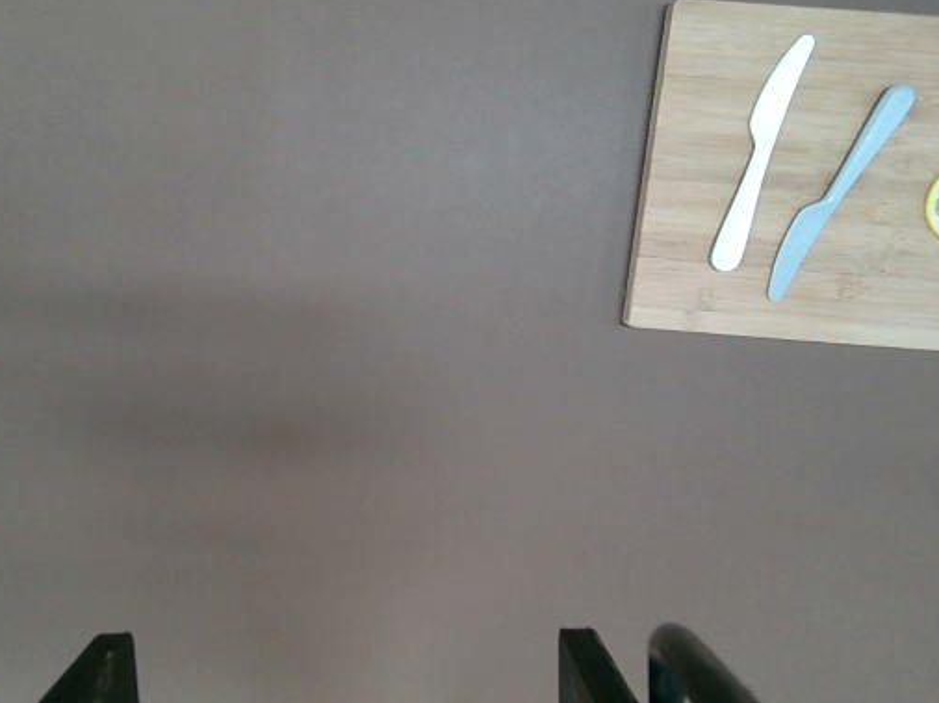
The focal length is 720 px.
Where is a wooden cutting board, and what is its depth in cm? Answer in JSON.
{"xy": [882, 282], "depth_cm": 55.8}
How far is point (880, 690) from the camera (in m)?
0.648
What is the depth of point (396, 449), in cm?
60.2
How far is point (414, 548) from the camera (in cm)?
62.1
